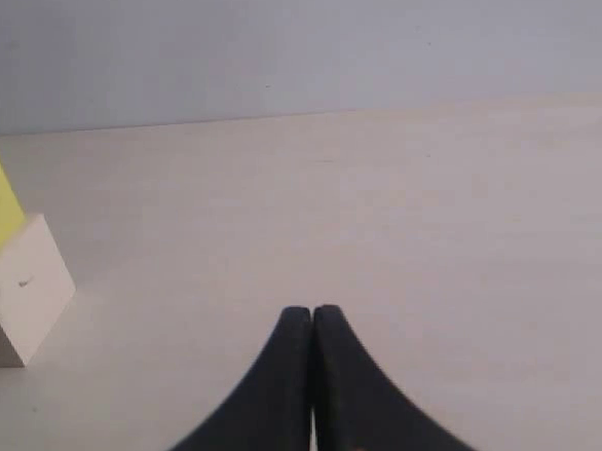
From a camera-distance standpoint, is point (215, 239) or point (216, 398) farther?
point (215, 239)

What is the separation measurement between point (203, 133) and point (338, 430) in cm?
64.1

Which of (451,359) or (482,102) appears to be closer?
(451,359)

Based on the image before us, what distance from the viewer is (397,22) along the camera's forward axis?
616mm

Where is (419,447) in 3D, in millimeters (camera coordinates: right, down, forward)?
(15, 28, 66)

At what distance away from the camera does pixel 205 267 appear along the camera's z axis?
444mm

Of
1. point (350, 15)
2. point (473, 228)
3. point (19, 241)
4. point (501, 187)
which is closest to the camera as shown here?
point (19, 241)

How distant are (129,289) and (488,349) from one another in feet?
0.93

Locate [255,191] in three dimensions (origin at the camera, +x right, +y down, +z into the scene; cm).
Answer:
(-4.9, -3.6, 54.0)

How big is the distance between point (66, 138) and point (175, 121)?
15.0 cm

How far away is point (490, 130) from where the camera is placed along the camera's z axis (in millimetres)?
597

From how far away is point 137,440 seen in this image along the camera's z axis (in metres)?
0.32

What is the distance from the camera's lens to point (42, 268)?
0.39 metres

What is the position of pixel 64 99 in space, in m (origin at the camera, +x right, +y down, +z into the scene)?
(-0.333, -0.178, 0.714)

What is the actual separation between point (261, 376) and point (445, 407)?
0.26m

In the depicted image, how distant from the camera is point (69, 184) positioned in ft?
1.96

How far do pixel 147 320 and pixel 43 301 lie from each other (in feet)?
0.26

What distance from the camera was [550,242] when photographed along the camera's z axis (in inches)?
16.71

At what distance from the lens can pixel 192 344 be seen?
1.231 feet

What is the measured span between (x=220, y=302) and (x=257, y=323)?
4.0 centimetres

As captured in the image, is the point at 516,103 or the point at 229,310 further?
the point at 516,103

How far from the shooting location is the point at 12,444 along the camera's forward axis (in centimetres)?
32.6

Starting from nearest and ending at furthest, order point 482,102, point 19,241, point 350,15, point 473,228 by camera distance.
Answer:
point 19,241 < point 473,228 < point 350,15 < point 482,102
